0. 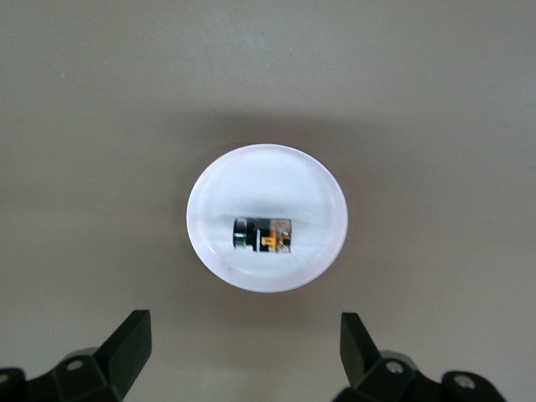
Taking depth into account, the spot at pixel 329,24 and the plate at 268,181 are 0.174 m apart.
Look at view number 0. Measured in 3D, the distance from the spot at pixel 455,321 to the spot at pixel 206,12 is 0.479 m.
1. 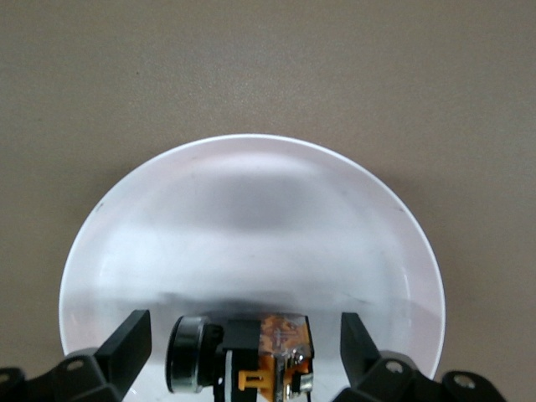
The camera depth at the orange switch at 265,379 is 0.133 m.
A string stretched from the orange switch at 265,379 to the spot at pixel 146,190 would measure 0.099 m.
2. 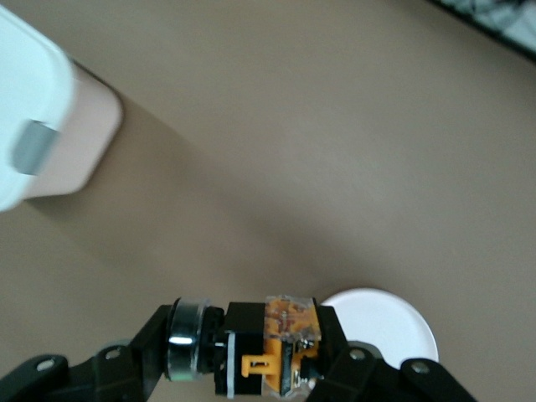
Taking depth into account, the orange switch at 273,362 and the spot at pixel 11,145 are 0.452 m apart.
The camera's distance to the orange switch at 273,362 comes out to 0.122 m.
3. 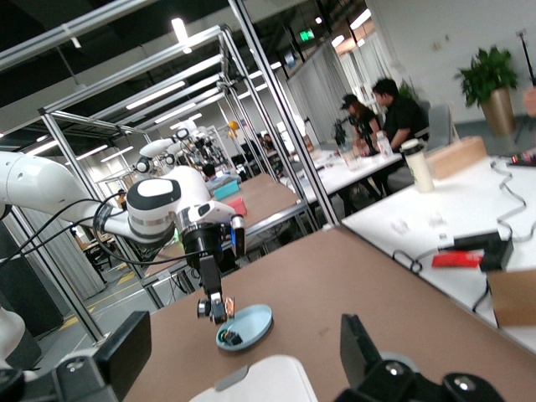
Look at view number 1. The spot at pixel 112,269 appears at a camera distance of 0.162 m.
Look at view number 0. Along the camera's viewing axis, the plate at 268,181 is 0.373 m out.
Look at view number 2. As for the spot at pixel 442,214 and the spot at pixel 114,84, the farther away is the spot at pixel 114,84.
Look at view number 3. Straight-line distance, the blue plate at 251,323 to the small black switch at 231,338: 0.082 m.
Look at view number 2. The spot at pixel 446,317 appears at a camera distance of 0.449 m.
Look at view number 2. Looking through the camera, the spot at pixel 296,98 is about 0.483 m away.
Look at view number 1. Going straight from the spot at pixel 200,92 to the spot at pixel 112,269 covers 0.098 m.
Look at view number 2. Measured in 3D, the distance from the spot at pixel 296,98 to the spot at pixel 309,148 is 0.077 m.
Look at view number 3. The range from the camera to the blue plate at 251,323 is 0.971 m.
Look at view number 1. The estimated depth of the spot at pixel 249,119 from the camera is 0.159 m.
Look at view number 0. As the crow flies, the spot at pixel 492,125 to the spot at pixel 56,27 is 0.472 m.
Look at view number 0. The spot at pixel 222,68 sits 0.338 m from the camera.
